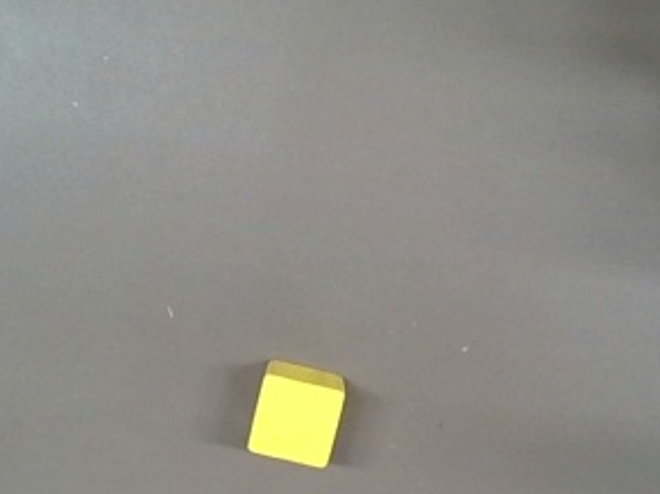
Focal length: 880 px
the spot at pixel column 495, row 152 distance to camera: 55.8 centimeters.
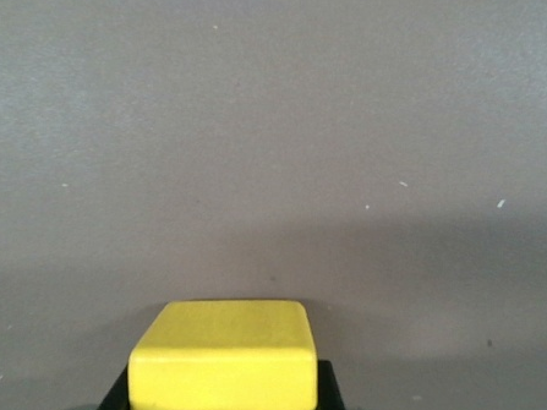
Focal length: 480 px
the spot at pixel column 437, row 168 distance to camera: 17.2 centimeters.
